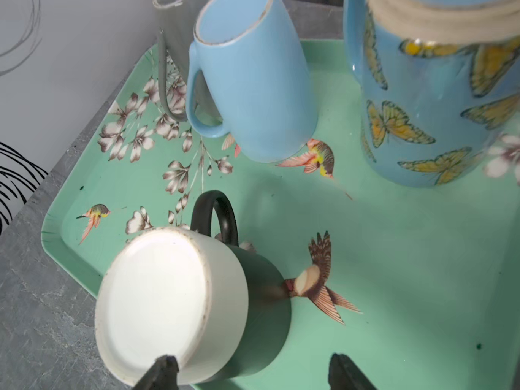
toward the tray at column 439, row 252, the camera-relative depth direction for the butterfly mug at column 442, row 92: farther
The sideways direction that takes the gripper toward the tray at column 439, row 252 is right.
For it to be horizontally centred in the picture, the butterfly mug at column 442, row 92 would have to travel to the left.
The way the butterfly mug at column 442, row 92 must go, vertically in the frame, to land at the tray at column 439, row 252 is down.
